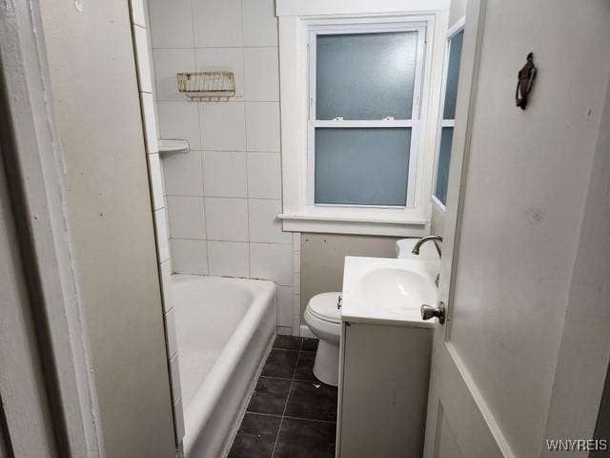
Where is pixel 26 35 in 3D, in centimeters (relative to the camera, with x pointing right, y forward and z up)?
(-27, 35, 19)

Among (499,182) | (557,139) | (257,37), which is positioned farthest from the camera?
(257,37)

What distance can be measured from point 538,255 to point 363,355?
843mm

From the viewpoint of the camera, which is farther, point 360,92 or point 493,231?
point 360,92

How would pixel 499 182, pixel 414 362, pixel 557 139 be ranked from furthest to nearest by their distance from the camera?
pixel 414 362, pixel 499 182, pixel 557 139

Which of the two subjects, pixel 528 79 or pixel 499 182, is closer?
pixel 528 79

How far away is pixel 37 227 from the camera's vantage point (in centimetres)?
37

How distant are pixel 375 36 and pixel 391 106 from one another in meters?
0.39

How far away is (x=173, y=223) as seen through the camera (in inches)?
96.8

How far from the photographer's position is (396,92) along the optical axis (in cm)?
213

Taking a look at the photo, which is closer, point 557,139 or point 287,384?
point 557,139

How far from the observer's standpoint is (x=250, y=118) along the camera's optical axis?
2.18m

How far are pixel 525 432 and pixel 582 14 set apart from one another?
599 mm

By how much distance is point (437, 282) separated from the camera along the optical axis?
4.87ft

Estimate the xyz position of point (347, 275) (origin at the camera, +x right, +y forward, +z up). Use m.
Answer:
(0.18, 1.56, -0.20)

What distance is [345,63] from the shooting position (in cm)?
214

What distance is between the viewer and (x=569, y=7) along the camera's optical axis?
0.49 m

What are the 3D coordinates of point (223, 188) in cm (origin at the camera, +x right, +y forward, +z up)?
(-52, 233, 26)

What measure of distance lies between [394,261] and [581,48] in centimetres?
131

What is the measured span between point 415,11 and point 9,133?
81.9 inches

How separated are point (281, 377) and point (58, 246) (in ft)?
6.44

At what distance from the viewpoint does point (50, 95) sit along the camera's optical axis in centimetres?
38

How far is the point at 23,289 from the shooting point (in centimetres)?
37
